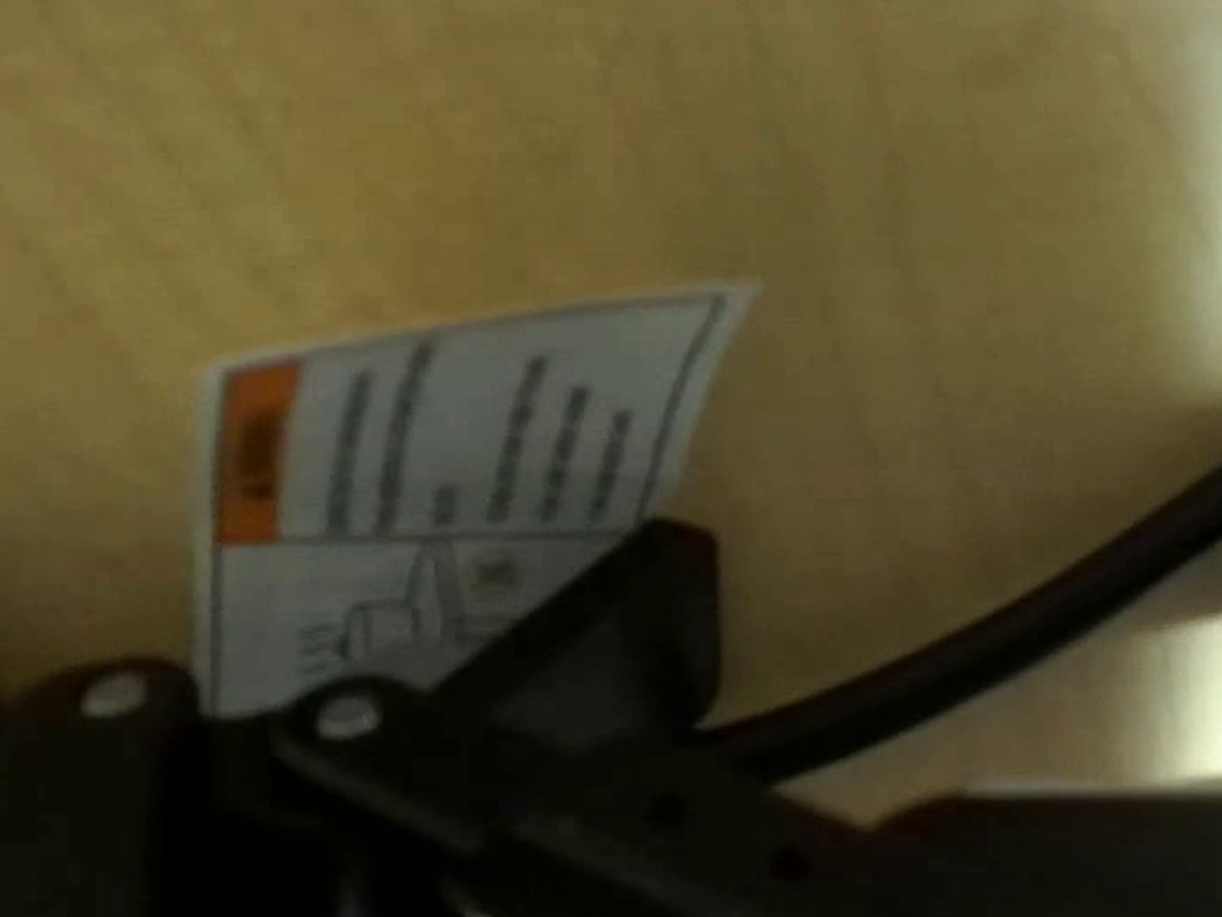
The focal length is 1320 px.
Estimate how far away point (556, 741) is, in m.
0.100
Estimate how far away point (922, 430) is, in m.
0.150
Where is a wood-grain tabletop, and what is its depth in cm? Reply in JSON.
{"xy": [683, 83], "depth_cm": 13.5}
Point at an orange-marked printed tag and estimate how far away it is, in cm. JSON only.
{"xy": [450, 475], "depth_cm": 13.5}
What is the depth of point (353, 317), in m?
0.129
